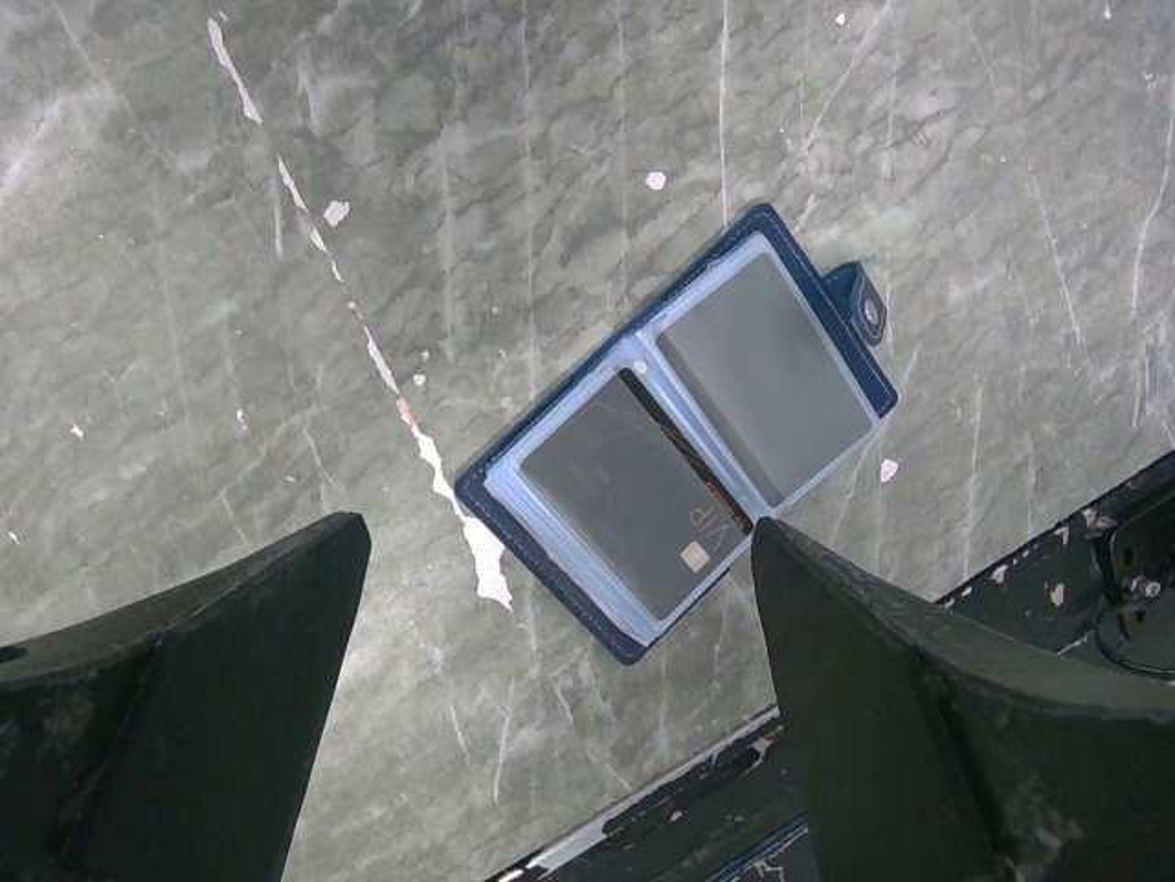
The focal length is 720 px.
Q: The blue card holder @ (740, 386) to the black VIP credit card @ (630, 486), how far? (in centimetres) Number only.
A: 5.6
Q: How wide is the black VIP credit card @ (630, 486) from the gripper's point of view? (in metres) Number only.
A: 0.054
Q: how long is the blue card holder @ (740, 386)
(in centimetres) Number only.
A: 17.2
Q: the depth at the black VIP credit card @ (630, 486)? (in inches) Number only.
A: 10.5
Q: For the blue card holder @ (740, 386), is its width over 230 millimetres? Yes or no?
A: no
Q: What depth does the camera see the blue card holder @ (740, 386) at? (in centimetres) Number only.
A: 27.3
